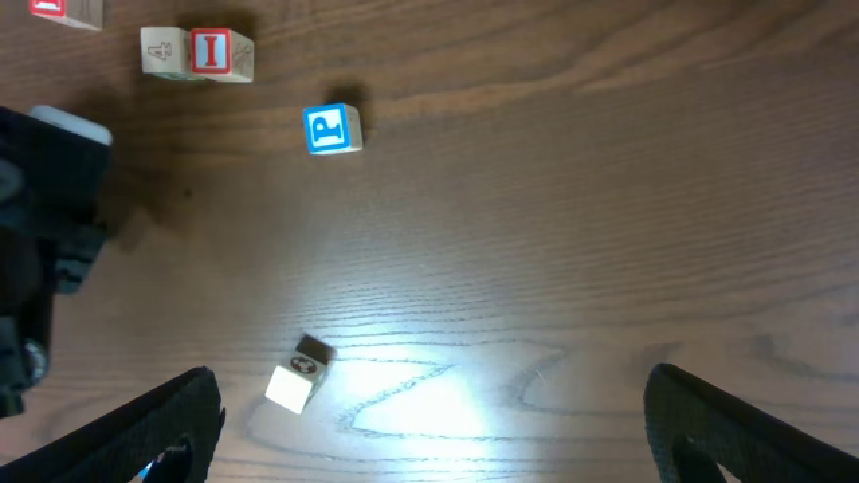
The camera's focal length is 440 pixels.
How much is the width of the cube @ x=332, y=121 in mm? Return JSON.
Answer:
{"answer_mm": 36}
